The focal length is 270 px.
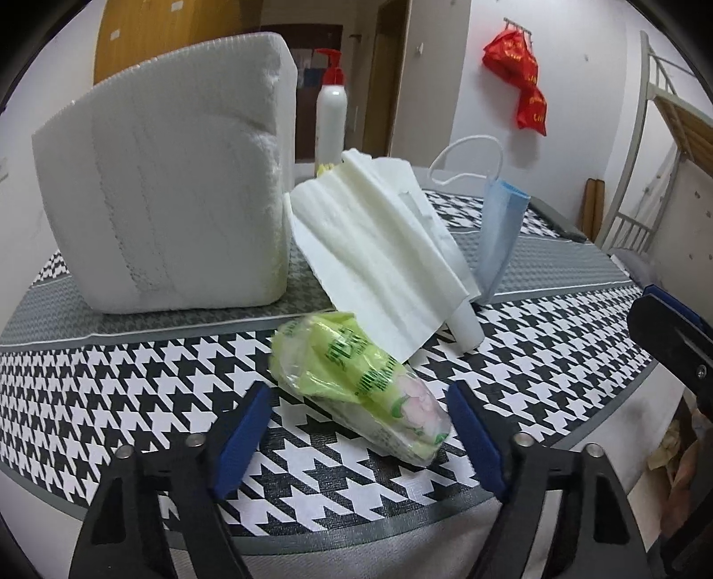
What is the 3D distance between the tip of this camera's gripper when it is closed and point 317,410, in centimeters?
2.7

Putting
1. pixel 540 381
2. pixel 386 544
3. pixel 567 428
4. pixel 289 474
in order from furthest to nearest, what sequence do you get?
1. pixel 540 381
2. pixel 567 428
3. pixel 289 474
4. pixel 386 544

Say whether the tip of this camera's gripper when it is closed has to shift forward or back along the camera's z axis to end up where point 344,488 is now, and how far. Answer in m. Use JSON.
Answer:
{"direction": "back", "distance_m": 0.027}

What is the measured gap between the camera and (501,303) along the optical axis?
210 mm

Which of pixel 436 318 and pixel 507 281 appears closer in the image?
pixel 436 318

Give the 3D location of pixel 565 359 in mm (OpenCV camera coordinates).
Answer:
(163, 39, 169)

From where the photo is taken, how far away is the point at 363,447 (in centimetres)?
12.0

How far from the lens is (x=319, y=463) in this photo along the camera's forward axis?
112 mm

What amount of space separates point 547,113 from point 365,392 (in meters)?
1.833

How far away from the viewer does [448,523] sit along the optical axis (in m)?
0.092

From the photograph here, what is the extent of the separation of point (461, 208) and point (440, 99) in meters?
1.219

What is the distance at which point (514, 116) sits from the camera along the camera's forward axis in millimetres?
1019

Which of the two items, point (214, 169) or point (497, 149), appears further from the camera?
point (497, 149)

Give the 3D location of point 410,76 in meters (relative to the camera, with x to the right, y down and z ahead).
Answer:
(0.341, -1.538, 1.295)

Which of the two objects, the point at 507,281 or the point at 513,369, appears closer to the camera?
the point at 513,369

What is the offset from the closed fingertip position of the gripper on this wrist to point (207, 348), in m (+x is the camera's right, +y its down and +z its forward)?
(-0.094, -0.011, 0.021)

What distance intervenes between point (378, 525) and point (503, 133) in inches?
64.20

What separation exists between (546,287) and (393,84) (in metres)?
2.757

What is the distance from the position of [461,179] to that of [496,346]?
445mm

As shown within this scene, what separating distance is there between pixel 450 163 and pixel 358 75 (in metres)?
2.222

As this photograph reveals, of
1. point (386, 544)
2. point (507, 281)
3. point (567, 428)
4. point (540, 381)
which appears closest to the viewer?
point (386, 544)

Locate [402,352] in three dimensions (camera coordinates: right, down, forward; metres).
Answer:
(0.025, 0.024, 0.153)

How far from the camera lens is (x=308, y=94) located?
2686 mm

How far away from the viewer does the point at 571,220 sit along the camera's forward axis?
1.588 meters

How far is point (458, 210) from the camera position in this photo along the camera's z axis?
350 mm

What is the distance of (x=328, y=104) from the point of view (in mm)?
245

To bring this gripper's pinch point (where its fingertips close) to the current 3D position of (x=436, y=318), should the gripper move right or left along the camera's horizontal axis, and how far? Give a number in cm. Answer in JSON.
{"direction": "right", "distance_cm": 4.7}
